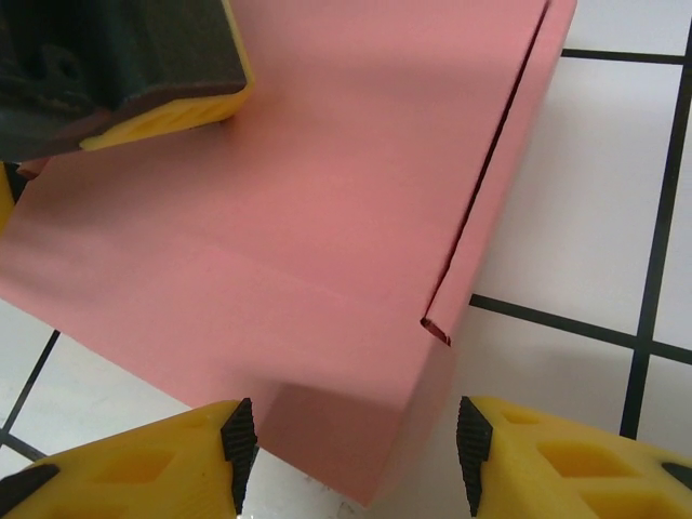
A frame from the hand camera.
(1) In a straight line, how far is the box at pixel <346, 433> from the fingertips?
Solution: 4 millimeters
